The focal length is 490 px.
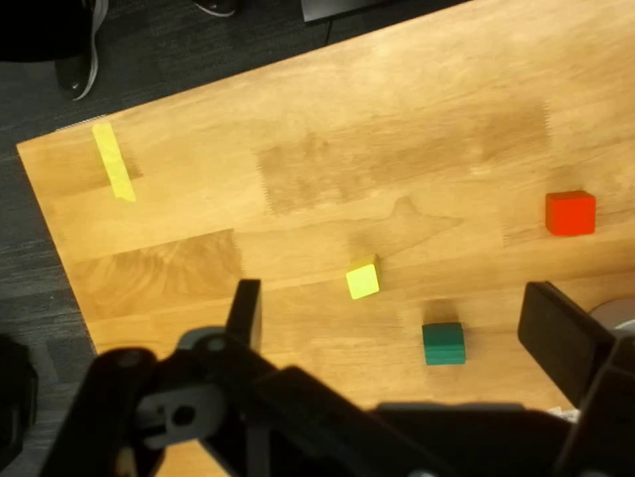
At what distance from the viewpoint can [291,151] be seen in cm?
48.7

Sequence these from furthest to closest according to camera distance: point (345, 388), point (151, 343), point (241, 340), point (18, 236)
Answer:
point (18, 236) → point (151, 343) → point (345, 388) → point (241, 340)

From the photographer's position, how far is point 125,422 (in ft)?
0.286

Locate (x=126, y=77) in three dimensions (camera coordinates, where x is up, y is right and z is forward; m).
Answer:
(0.443, -0.524, 1.317)

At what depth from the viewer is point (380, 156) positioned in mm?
471

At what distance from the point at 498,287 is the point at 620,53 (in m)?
0.225

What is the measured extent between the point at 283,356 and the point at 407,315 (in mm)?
149

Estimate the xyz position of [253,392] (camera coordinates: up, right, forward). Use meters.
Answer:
(-0.029, -0.012, 0.091)

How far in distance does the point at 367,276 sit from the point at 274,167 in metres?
0.145

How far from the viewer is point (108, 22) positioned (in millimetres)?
1280

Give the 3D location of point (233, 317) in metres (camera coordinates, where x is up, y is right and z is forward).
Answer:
(-0.021, -0.023, 0.129)

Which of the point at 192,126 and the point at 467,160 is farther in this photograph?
the point at 192,126

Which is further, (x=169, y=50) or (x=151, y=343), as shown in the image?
(x=169, y=50)

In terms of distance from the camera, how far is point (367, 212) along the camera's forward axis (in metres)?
0.488

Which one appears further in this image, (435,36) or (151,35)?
(151,35)

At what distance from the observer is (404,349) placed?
0.522m

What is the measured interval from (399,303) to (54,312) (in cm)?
148.1

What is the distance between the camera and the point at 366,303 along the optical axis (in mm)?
516

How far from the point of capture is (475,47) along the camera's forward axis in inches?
16.84

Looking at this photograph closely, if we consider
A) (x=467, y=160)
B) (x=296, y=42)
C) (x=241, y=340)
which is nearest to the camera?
(x=241, y=340)

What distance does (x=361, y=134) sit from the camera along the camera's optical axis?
18.45 inches

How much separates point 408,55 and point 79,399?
0.419 m

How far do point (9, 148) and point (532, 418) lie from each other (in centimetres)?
170.3
